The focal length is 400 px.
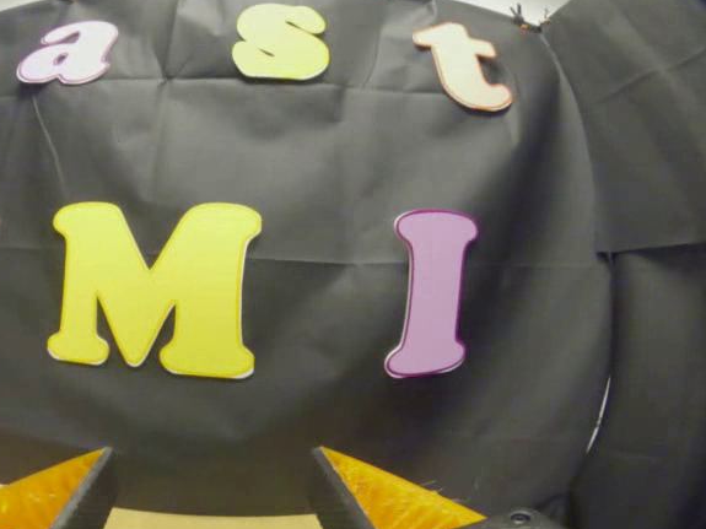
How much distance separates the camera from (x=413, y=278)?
664mm

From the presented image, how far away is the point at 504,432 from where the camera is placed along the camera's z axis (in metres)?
0.710

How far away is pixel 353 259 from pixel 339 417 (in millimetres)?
298

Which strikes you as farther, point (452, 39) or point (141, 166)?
point (452, 39)

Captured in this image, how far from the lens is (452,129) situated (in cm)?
78.4

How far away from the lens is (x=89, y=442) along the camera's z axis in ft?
1.540

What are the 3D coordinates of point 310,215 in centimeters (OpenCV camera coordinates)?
(-7.0, -9.3, 65.1)

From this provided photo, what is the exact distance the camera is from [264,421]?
0.568 metres

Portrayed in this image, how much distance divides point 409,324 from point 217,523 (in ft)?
1.796

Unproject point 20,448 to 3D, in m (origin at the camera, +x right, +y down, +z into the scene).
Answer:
(-0.540, 0.375, 0.422)

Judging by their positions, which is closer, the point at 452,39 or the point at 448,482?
the point at 448,482

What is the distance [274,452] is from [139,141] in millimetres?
666

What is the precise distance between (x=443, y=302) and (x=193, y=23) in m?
0.854

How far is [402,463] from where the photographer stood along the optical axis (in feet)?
2.188

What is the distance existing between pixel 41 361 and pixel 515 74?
128.8 centimetres

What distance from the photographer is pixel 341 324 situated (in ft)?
2.027

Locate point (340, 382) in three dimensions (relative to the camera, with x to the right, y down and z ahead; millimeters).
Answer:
(-12, 212, 608)

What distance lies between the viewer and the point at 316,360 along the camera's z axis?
1.970 ft

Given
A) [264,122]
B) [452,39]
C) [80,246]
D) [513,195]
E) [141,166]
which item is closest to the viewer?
[80,246]

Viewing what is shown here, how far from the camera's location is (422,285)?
66.5 centimetres

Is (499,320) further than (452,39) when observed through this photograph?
No

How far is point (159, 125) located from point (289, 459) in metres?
0.722

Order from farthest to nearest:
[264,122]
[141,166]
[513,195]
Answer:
[513,195] → [264,122] → [141,166]
